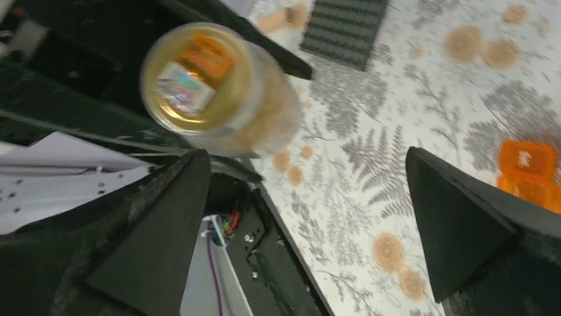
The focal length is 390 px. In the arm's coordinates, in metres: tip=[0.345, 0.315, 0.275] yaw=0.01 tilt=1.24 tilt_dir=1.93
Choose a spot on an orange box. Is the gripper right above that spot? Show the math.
Orange box: pixel (526, 158)
Where the gripper would land: (521, 173)
Offset right in the image ≈ 0.005 m
Offset up in the image ≈ 0.012 m
Image right, in the arm's axes = (cos(yaw), sin(yaw)) = (cos(0.01), sin(0.01)) = (1.000, 0.010)
Image up, in the arm's axes = (-sin(yaw), cos(yaw)) = (-0.010, 1.000)
Move = offset right × image right + offset up × image up = 0.005 × (1.000, 0.010) + 0.012 × (-0.010, 1.000) = (0.005, 0.012) m
Goal = tip + move = (0.345, 0.315) + (0.005, 0.012) = (0.350, 0.327) m
Length of the move = √(0.005² + 0.012²) = 0.013 m
Lined up (within 0.02 m)? 0.013 < 0.02, so yes
